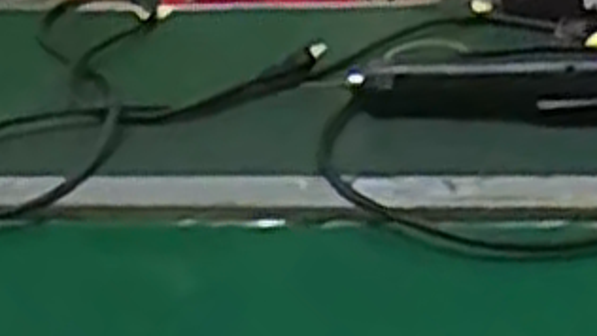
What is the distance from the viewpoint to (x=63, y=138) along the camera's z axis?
85.7 centimetres

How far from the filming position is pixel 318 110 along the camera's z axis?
34.97 inches

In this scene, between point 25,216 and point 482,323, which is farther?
point 25,216

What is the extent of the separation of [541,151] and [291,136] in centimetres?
16.8

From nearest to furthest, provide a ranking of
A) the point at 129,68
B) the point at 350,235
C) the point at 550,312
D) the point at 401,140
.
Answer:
the point at 550,312 → the point at 350,235 → the point at 401,140 → the point at 129,68

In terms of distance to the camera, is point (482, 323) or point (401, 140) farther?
point (401, 140)

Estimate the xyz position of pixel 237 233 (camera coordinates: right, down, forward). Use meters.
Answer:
(-0.037, 0.039, 0.777)

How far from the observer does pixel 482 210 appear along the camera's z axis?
765mm

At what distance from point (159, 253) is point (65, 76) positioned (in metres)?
0.230

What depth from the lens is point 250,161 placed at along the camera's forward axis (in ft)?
2.856

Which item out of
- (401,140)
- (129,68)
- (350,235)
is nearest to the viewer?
(350,235)

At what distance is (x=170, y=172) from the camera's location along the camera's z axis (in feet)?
2.828

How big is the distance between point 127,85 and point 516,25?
1.002 ft

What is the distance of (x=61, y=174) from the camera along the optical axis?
82.5 cm

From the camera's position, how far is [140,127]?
890 millimetres

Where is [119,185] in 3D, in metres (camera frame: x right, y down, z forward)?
(-0.116, 0.012, 0.835)

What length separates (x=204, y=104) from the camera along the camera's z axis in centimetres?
91.6

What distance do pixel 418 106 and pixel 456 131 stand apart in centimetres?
3.1

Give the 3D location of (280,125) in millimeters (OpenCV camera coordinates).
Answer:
(-12, -30, 897)

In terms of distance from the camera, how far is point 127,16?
1099 mm

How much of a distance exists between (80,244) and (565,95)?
0.331 metres

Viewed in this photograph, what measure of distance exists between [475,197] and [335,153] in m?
0.120
